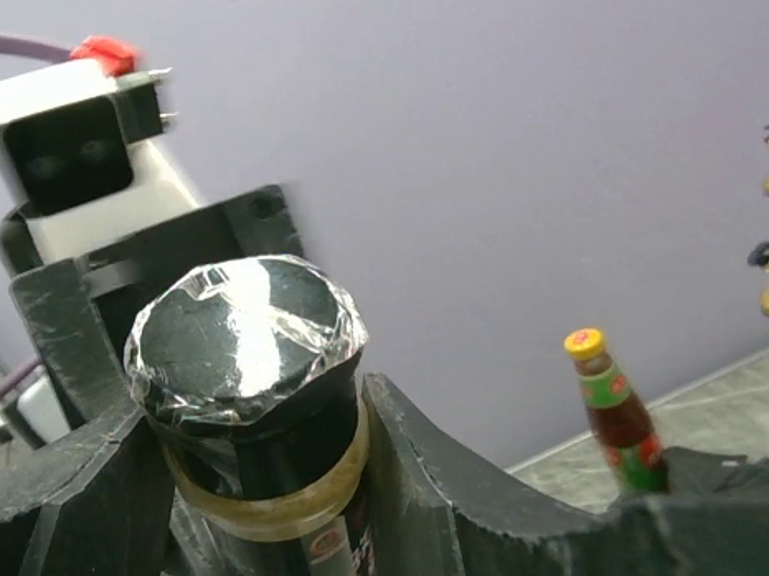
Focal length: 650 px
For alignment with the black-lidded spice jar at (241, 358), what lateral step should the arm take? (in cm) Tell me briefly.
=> 0.3cm left, roughly.
